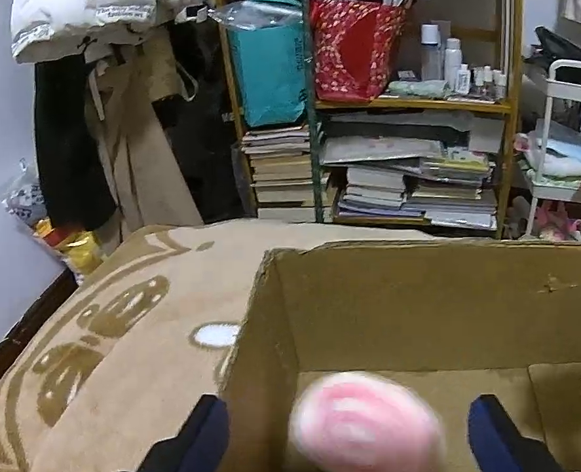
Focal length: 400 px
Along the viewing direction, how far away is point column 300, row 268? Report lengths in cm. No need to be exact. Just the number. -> 22
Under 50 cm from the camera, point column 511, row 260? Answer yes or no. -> yes
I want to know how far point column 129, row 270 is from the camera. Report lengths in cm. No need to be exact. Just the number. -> 46
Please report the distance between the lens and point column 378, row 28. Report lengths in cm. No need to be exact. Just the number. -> 81
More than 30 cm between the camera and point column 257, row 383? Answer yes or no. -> no
